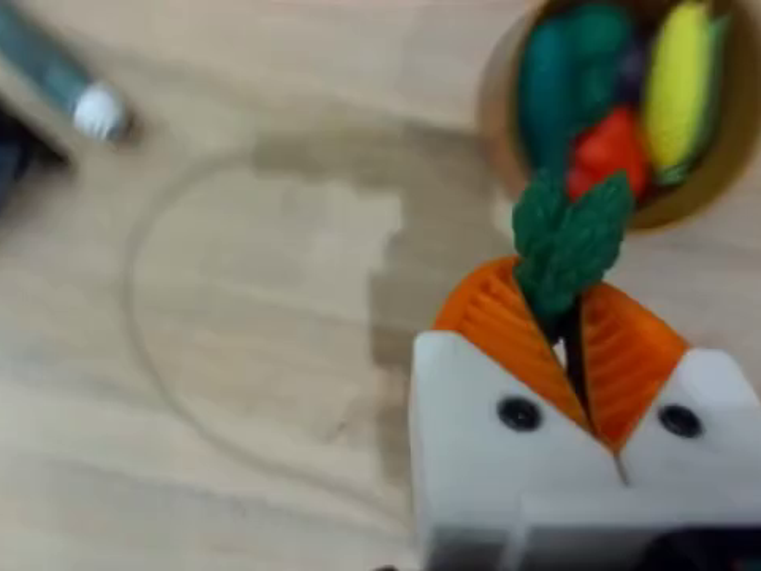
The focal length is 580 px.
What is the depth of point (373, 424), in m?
0.405
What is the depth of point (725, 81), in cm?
32.6
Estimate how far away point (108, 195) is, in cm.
40.6
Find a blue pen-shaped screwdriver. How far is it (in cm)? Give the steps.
Pixel: (83, 95)
Edges: (25, 73), (53, 41)
Apparent size = √((53 − 25)² + (73 − 41)²) = 43 px
Physical size ≈ 2.9 cm
Depth = focal length × physical size ÷ apparent size = 580 × 2.9 ÷ 43 = 39.1 cm
